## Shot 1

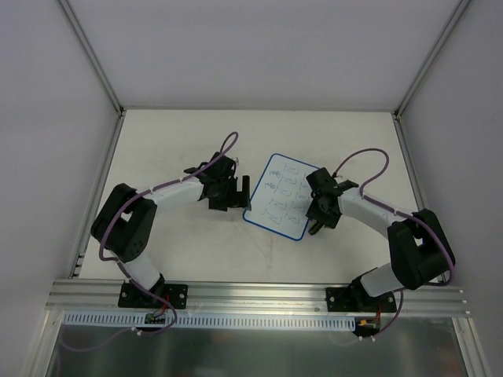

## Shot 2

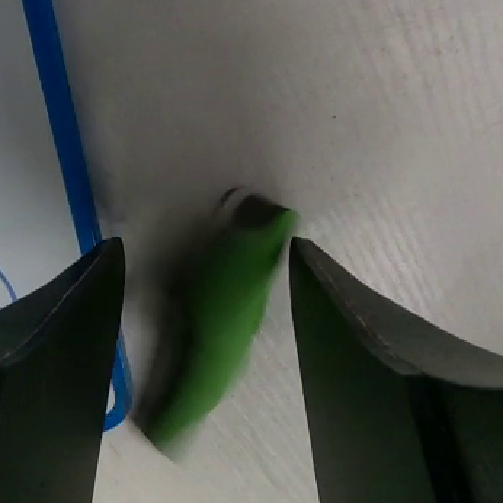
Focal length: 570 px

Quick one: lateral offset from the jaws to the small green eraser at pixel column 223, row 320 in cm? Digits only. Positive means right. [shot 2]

0.7

